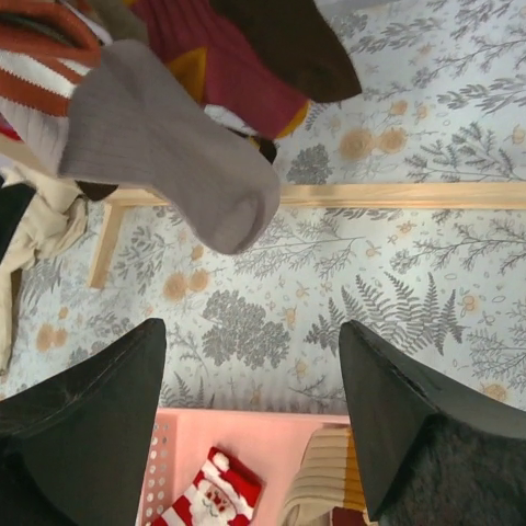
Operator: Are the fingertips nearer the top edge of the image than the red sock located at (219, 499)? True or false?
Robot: True.
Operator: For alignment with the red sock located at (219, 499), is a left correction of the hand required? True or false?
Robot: True.
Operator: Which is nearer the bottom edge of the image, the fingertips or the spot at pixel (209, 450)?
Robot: The spot at pixel (209, 450).
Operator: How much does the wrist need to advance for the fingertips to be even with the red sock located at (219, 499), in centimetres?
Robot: 5 cm.
